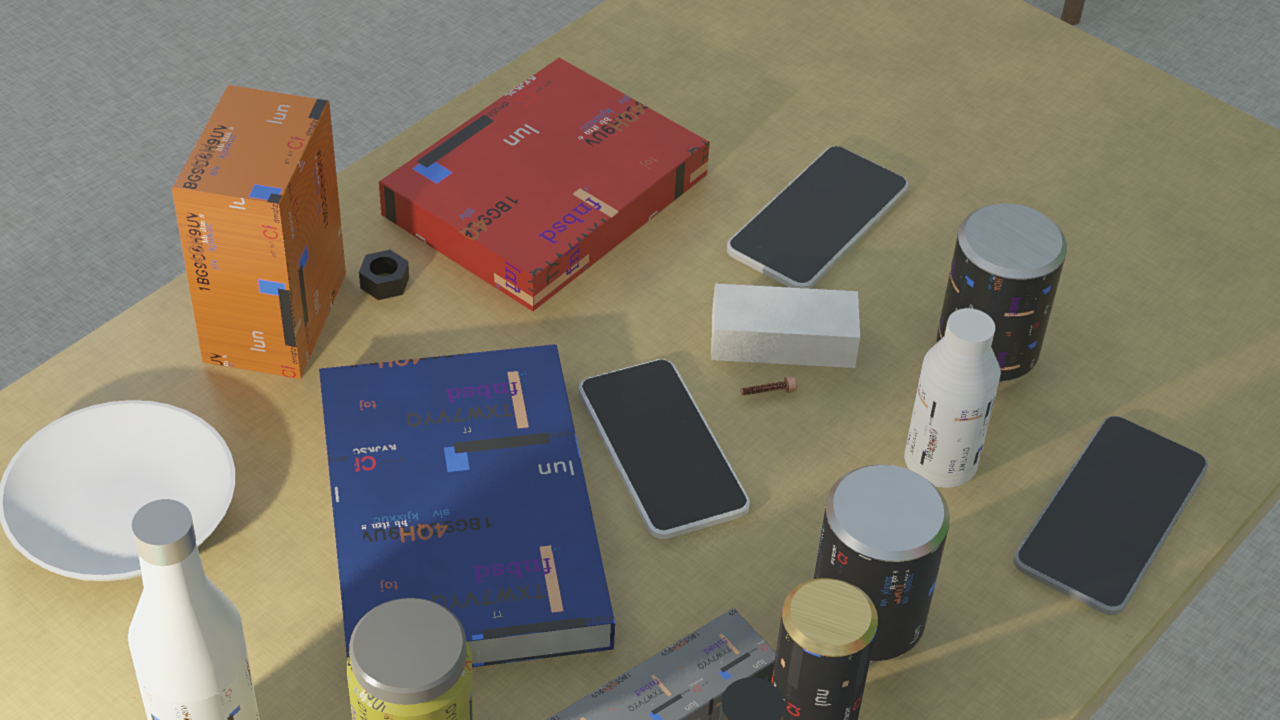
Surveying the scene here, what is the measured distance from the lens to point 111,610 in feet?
4.099

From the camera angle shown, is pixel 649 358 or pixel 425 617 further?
pixel 649 358

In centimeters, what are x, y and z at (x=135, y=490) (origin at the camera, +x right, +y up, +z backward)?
(-33.1, -8.6, -131.1)

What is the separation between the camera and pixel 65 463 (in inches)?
51.74

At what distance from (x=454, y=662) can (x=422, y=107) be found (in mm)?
1716

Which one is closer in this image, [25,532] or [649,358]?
[25,532]

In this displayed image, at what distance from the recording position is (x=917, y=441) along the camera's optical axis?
4.362ft

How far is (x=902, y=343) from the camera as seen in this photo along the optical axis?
4.713ft

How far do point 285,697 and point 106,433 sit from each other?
0.786ft

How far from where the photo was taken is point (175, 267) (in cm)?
248.5

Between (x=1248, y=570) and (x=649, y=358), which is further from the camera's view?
(x=1248, y=570)

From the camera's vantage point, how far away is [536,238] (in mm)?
1446

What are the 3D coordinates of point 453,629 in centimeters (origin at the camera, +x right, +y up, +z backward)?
(-10.3, -14.9, -110.4)

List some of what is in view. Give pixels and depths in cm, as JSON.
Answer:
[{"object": "phone", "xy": [817, 218], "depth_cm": 151.3}, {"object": "bottle", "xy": [954, 401], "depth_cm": 128.4}]

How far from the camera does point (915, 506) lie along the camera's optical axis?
1189 millimetres

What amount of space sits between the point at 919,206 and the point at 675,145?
0.637ft

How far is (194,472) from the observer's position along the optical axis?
51.80 inches

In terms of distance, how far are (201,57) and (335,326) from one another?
4.779 feet
